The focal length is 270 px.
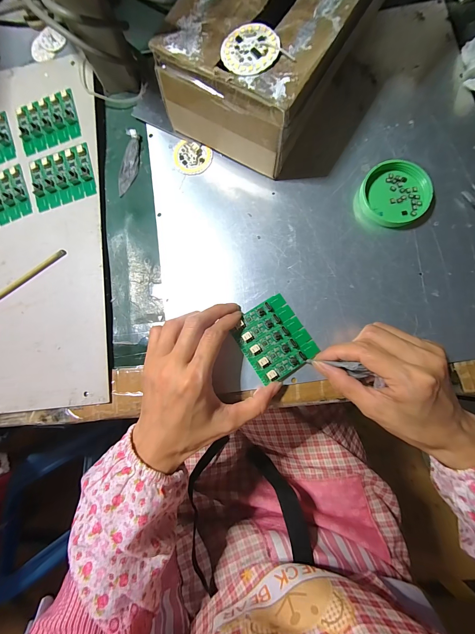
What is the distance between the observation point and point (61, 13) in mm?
241

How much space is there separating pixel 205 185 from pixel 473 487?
359 millimetres

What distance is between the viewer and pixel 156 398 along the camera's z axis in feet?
0.727

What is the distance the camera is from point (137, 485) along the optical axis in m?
0.214

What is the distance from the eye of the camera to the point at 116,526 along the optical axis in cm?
20.6

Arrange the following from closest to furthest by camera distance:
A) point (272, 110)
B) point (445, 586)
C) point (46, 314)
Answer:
1. point (272, 110)
2. point (46, 314)
3. point (445, 586)

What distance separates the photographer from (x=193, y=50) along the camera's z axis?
0.213 m

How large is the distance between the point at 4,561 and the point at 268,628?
2.102ft

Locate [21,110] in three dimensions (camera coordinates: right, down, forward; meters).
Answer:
(-0.243, -0.233, 0.306)

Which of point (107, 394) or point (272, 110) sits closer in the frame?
point (272, 110)

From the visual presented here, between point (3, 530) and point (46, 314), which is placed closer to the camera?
point (46, 314)

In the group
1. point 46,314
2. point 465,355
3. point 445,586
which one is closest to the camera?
point 465,355

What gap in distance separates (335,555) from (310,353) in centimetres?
24.5

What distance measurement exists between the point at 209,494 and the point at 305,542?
137 mm

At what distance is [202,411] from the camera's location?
0.220 meters

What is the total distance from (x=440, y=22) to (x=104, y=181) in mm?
409

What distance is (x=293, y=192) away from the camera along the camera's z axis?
0.931ft

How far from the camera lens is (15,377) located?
0.282 metres

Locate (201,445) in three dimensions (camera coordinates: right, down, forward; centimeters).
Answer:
(-3.1, 11.0, 23.2)

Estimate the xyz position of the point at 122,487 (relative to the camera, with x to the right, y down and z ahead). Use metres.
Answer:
(-0.092, 0.136, 0.217)

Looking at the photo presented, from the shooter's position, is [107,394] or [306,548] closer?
[107,394]

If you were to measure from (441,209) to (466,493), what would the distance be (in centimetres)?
25.3

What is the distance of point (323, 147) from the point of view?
28.8 centimetres
